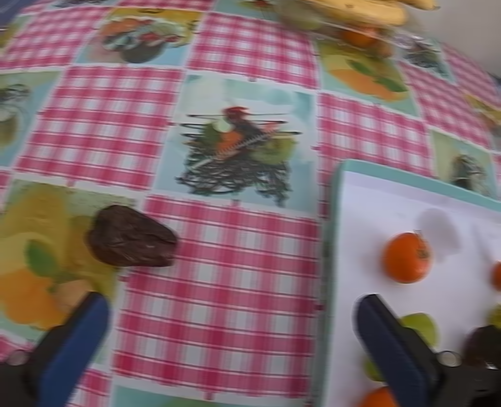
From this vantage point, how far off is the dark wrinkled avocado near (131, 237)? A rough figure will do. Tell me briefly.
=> Maybe 16 cm.
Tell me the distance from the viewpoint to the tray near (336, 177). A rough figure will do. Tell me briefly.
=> Its depth is about 20 cm.
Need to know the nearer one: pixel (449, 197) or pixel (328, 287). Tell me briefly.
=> Pixel (328, 287).
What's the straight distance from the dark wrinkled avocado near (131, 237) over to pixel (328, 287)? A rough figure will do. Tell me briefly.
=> About 12 cm, straight-line.
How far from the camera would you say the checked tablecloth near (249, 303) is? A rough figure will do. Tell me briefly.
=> 18 cm from the camera.
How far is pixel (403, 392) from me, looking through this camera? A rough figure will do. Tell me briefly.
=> 7 cm, roughly.
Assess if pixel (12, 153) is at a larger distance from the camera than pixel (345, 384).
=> yes
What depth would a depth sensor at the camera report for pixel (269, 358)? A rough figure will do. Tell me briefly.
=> Somewhere near 17 cm.
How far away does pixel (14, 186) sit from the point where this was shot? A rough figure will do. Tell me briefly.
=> Roughly 18 cm from the viewpoint.
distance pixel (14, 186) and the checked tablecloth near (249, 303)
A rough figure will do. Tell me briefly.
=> roughly 20 cm
